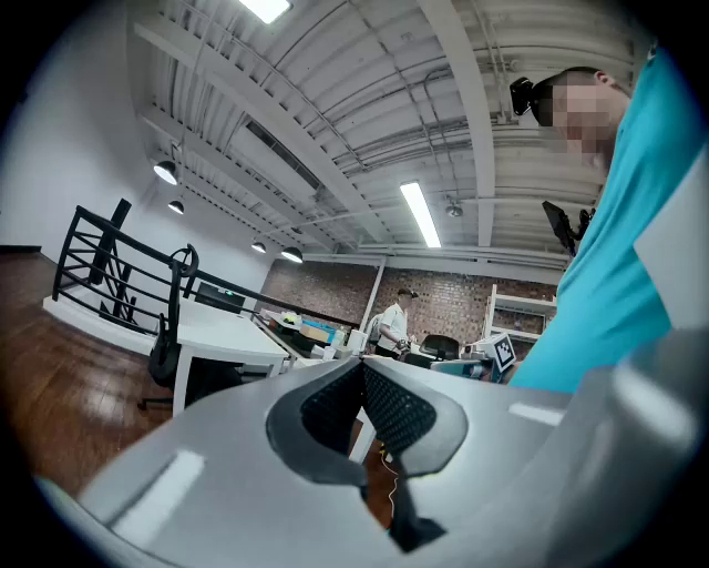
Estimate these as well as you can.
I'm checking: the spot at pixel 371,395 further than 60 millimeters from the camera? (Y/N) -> Y
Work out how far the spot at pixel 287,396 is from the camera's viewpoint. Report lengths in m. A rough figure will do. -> 0.06 meters
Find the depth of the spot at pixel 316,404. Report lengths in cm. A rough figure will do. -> 7 centimeters
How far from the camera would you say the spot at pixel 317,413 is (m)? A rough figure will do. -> 0.07 meters
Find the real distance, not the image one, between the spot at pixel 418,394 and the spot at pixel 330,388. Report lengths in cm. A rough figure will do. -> 4 centimeters
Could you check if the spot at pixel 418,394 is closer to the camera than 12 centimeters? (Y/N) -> Y
